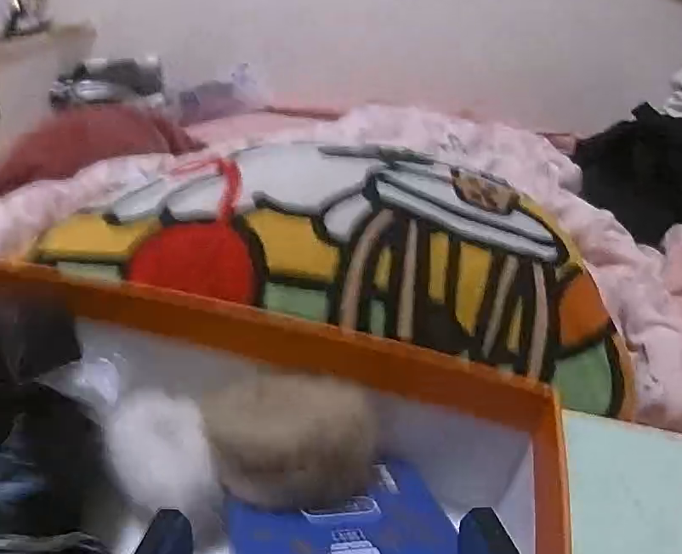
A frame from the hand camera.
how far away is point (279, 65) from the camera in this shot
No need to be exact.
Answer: 1.29 m.
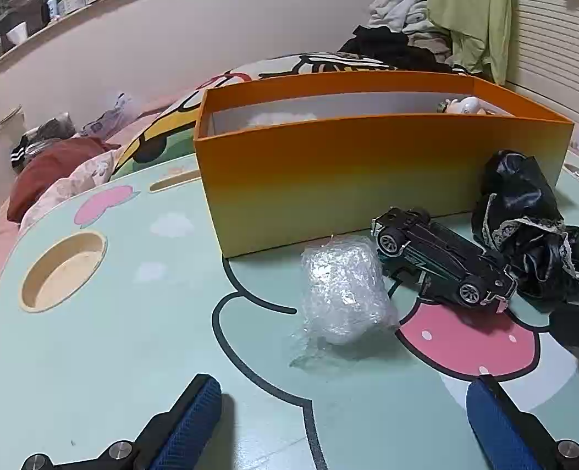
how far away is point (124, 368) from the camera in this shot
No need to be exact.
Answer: 0.13 m.
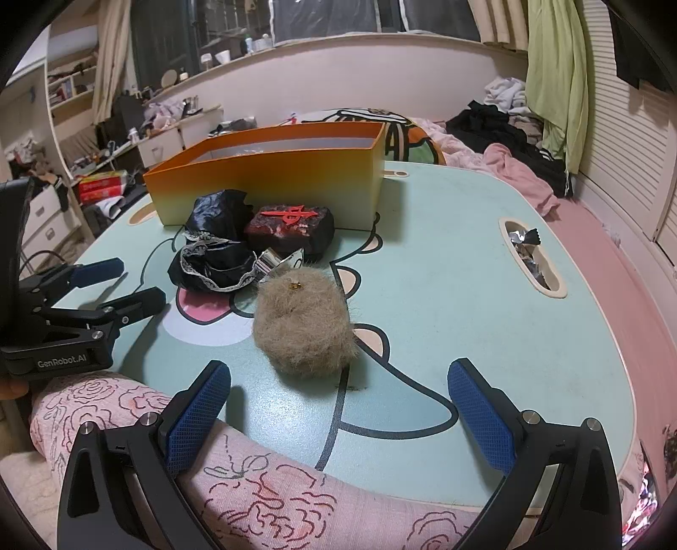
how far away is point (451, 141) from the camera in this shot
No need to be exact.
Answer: 0.56 m.
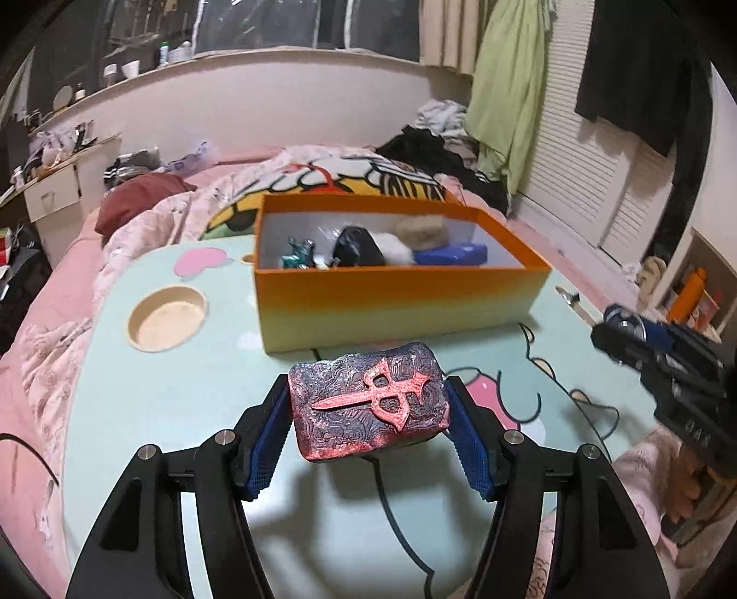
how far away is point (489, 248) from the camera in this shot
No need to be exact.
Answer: 0.29 m.
